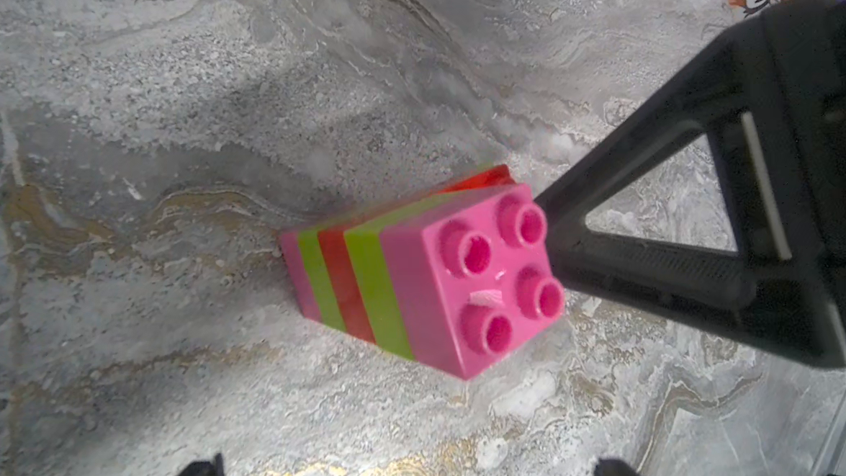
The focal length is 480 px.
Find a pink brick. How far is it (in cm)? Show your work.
Position in the image: (480, 295)
Opposite edges: (399, 305), (547, 260)
Size in pixels = √((547 − 399)² + (305 − 260)²) = 155 px
True size ≈ 3.3 cm
Depth = focal length × true size ÷ size in pixels = 480 × 3.3 ÷ 155 = 10.2 cm
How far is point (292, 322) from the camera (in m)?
0.174
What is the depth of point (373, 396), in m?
0.184
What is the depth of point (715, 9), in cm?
36.4
